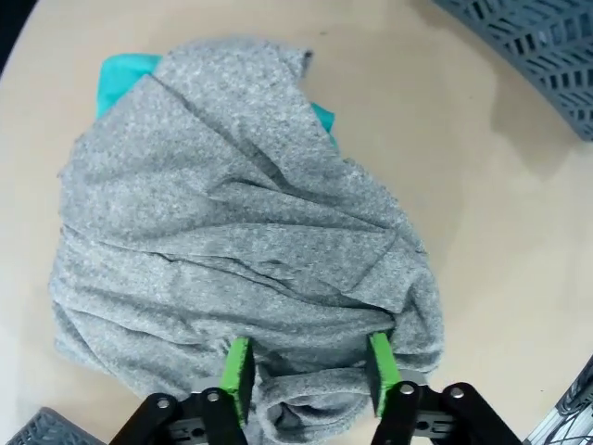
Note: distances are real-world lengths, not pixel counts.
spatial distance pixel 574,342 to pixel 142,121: 373 millimetres
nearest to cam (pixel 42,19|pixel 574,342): Pixel 42,19
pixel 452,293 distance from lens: 206 millimetres
